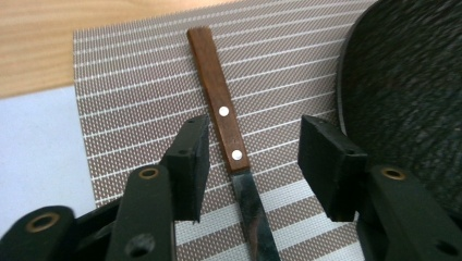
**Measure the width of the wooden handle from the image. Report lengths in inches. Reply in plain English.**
Probably around 0.6 in.

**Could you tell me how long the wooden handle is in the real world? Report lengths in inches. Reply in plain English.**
It measures roughly 3.8 in.

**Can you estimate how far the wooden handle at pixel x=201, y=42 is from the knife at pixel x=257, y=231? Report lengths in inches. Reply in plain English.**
About 4.8 in, straight-line.

